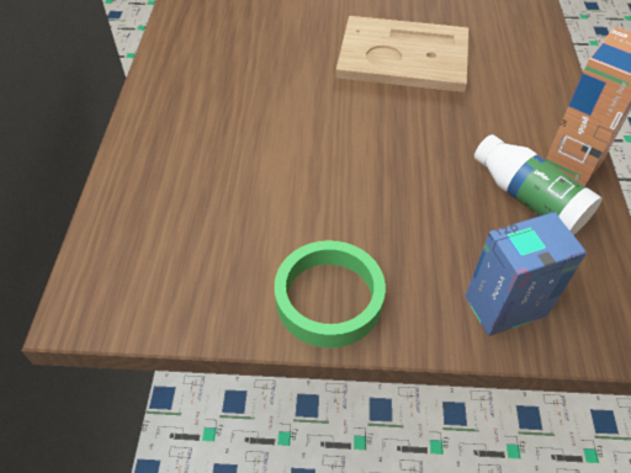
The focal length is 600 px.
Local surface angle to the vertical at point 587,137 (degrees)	0
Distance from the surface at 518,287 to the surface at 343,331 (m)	0.141
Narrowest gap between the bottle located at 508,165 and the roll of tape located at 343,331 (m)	0.161
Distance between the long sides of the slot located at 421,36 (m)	0.019
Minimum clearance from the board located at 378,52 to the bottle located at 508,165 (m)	0.107
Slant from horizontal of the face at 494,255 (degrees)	90
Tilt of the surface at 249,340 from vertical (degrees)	90
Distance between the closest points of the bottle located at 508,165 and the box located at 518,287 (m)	0.059
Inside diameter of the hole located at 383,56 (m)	0.044
